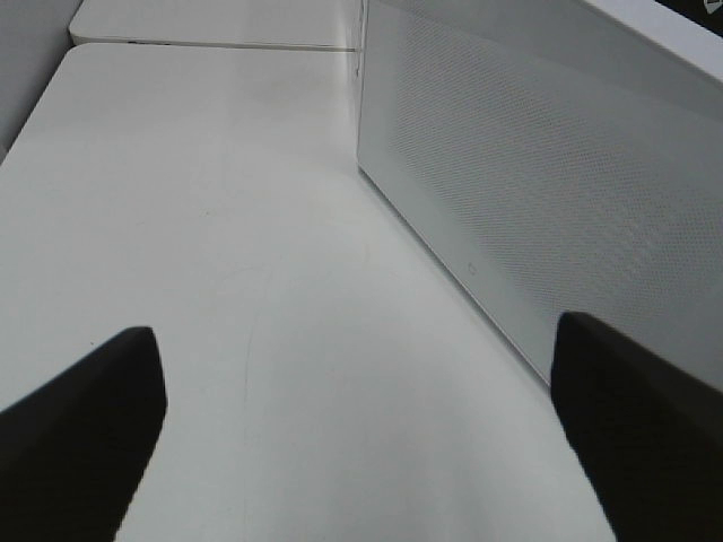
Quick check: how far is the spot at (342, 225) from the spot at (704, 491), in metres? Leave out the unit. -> 0.431
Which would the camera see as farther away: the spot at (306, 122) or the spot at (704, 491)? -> spot at (306, 122)
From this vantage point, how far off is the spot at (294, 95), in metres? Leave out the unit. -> 0.630
